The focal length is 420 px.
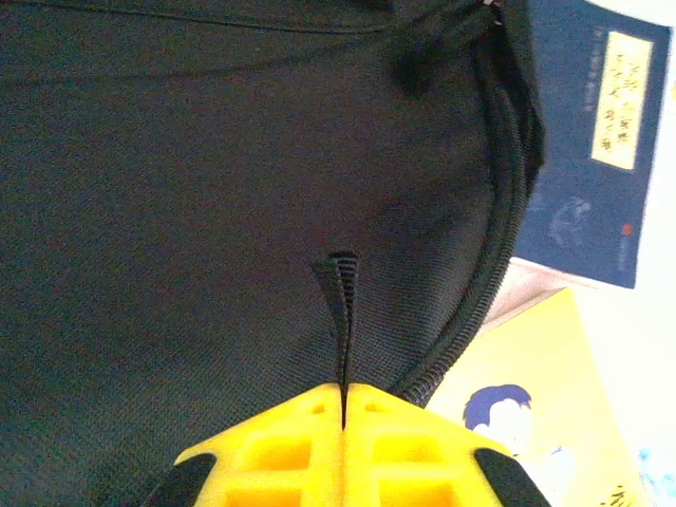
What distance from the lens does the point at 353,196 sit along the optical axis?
21.1 centimetres

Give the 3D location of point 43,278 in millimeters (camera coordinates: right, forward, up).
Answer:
(-118, 165, -10)

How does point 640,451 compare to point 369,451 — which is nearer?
point 369,451

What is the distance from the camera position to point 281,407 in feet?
0.262

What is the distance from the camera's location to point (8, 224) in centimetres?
16.2

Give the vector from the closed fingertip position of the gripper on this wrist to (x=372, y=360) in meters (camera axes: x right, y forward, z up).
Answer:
(0.012, 0.078, -0.010)

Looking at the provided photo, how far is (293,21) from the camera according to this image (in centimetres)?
20.9

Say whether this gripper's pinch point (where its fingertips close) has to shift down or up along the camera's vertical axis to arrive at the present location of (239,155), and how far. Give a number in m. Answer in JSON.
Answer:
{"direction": "up", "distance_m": 0.081}

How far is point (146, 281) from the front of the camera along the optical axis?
0.579 ft

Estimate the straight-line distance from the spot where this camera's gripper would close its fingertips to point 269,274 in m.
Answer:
0.106

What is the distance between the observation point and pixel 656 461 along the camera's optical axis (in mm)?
286

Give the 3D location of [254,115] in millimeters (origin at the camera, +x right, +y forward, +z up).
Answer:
(-41, 199, 66)

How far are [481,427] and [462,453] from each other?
18.4 cm

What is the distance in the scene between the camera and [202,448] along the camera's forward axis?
0.215 feet

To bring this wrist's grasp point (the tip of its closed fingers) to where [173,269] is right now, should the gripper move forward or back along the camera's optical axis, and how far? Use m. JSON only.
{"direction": "forward", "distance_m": 0.087}

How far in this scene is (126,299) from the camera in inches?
6.81

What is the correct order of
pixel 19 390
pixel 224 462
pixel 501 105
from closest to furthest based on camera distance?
pixel 224 462 → pixel 19 390 → pixel 501 105

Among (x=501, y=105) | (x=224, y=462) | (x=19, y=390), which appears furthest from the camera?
(x=501, y=105)

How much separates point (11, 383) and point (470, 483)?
173mm

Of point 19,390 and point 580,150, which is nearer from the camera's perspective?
point 19,390

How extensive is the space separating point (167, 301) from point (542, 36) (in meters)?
0.270

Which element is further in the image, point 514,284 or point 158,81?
point 514,284

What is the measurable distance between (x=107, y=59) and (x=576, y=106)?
269 mm

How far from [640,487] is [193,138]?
34.1 cm

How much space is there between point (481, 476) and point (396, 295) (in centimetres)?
13.0

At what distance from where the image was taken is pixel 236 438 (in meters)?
0.068

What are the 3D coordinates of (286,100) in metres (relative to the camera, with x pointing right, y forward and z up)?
(-0.026, 0.205, 0.075)
